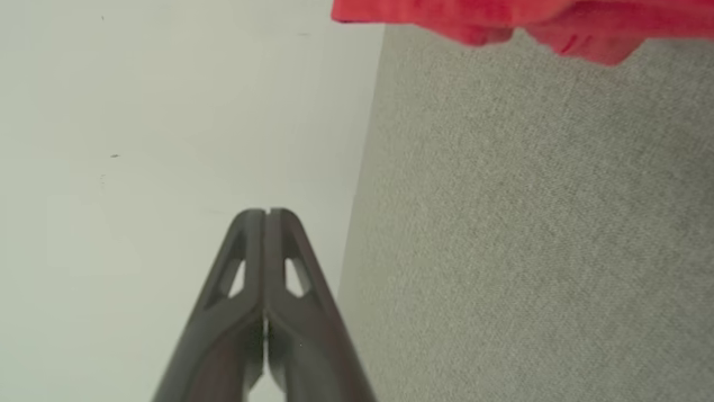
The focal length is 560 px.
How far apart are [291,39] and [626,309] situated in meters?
0.442

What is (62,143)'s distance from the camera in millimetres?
569

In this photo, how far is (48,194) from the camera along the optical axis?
23.72 inches

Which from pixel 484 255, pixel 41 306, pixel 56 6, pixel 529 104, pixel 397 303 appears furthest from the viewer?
pixel 41 306

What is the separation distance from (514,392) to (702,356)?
0.094 m

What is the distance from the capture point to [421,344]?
13.03 inches

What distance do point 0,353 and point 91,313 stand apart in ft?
0.496

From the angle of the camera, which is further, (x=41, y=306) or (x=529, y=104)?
(x=41, y=306)

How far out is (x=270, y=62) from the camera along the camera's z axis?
1.830 ft

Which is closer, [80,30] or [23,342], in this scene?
[80,30]

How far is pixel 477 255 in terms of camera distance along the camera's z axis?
264mm

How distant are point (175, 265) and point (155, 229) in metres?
0.064

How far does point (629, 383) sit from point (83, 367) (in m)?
0.776

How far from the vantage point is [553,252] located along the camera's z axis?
208 millimetres

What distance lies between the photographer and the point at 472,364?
27.0 cm

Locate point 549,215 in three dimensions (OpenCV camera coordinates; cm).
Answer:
(6.9, 0.5, 21.1)

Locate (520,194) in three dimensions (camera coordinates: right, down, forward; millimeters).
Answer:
(64, -3, 229)

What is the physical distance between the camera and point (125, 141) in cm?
58.2

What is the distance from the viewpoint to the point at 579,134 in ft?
0.637

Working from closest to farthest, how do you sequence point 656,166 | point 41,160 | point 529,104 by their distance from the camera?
point 656,166 < point 529,104 < point 41,160

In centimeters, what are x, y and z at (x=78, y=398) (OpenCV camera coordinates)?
(-41.4, 29.5, 79.0)
